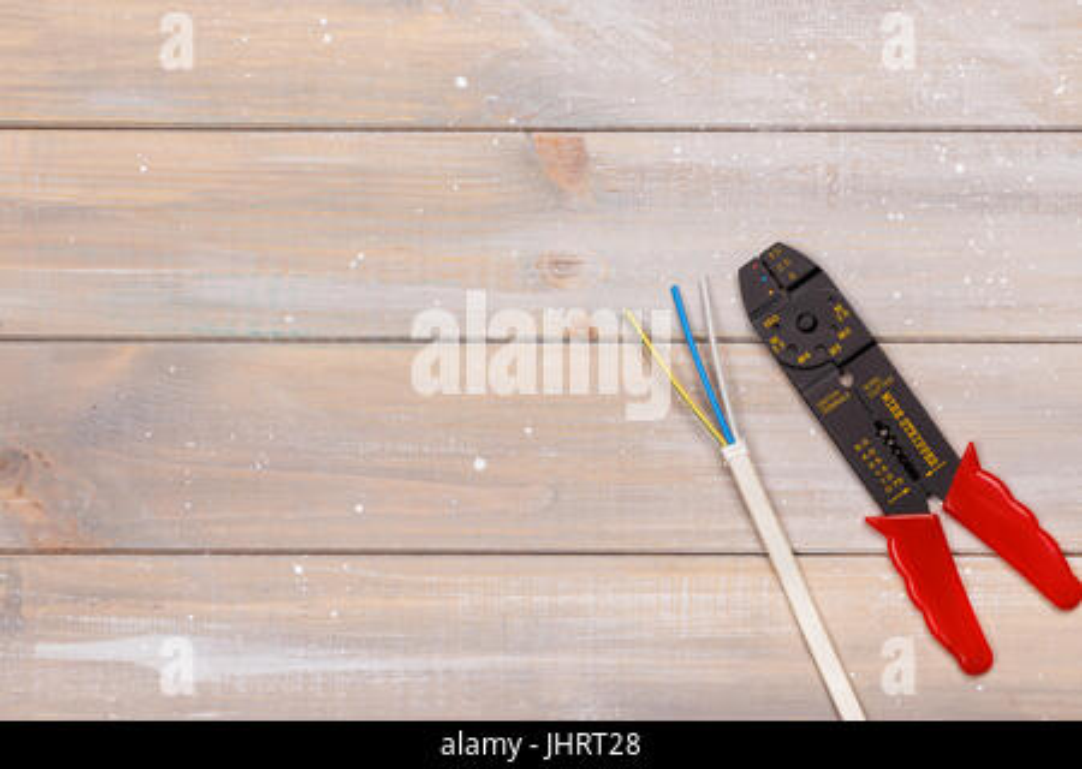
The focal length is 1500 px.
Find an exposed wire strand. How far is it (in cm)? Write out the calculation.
Pixel: (715, 354)
Edges: (703, 279), (736, 440)
Apparent size = sqrt((736 - 703)^2 + (440 - 279)^2) = 164 px
Physical size: about 7.3 cm
Distance = focal length * physical size / apparent size = 1500 * 7.3 / 164 = 66.8 cm
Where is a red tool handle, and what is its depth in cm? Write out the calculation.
Pixel: (936, 585)
Edges: (898, 515), (982, 671)
Apparent size = sqrt((982 - 898)^2 + (671 - 515)^2) = 177 px
Physical size: about 7.7 cm
Distance = focal length * physical size / apparent size = 1500 * 7.7 / 177 = 65.3 cm
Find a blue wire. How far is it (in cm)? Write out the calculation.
Pixel: (700, 366)
Edges: (672, 289), (729, 443)
Apparent size = sqrt((729 - 672)^2 + (443 - 289)^2) = 164 px
Physical size: about 7.2 cm
Distance = focal length * physical size / apparent size = 1500 * 7.2 / 164 = 65.9 cm
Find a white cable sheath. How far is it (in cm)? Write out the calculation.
Pixel: (792, 582)
Edges: (732, 445), (854, 719)
Apparent size = sqrt((854 - 732)^2 + (719 - 445)^2) = 300 px
Physical size: about 13.1 cm
Distance = focal length * physical size / apparent size = 1500 * 13.1 / 300 = 65.5 cm
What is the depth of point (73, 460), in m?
0.664
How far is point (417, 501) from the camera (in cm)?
66.2
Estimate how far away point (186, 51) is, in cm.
66.8
